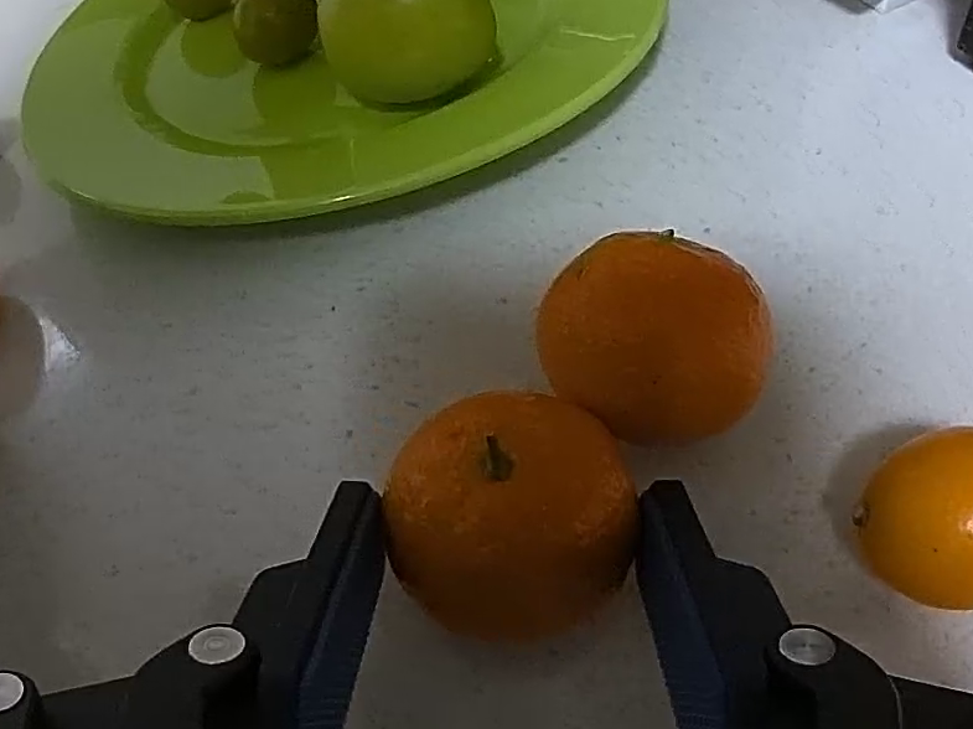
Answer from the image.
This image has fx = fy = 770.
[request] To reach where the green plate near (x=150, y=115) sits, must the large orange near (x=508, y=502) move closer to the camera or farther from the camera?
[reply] Farther
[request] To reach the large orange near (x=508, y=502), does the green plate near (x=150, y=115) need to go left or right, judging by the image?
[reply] Right
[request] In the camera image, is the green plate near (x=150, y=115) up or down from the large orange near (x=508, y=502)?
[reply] Up
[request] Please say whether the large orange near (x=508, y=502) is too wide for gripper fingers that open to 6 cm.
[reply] No
